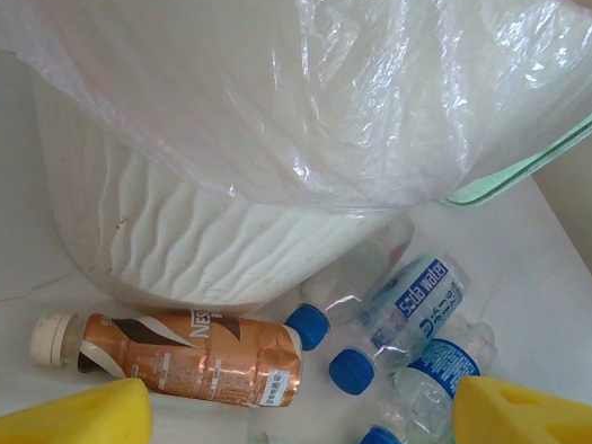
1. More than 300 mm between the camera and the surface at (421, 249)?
Yes
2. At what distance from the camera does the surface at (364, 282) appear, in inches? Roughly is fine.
14 in
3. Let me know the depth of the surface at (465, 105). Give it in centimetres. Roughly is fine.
11 cm
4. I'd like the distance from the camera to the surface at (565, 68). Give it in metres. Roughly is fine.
0.11 m
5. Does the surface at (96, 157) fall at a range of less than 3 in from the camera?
No
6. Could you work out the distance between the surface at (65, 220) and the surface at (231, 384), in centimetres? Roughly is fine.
14 cm
